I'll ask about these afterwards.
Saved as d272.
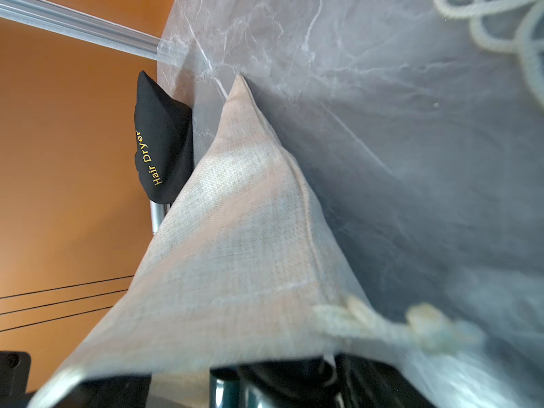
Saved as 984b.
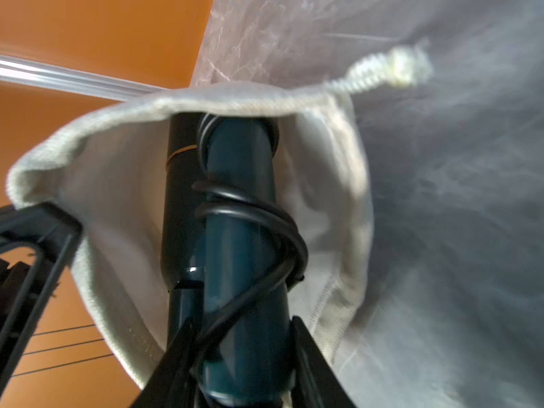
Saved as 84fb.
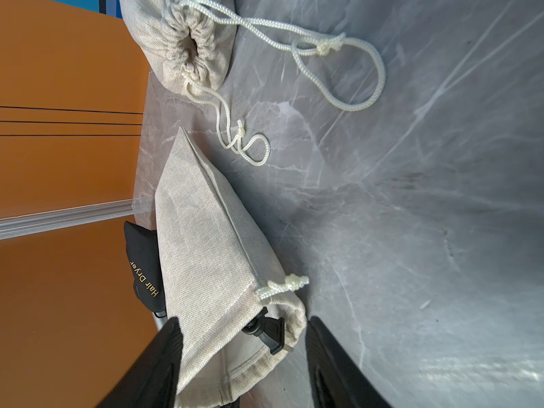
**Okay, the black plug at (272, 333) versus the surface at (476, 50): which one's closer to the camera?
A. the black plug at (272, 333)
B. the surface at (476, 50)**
B. the surface at (476, 50)

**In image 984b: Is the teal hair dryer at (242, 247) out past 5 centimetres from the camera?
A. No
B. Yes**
B. Yes

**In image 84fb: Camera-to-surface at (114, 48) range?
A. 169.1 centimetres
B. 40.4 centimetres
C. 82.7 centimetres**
B. 40.4 centimetres

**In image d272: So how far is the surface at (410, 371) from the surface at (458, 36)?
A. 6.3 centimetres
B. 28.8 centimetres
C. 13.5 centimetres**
C. 13.5 centimetres

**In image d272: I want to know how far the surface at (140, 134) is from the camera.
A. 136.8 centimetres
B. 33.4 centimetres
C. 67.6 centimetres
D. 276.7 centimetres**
B. 33.4 centimetres

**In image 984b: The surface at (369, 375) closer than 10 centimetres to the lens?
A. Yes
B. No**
B. No

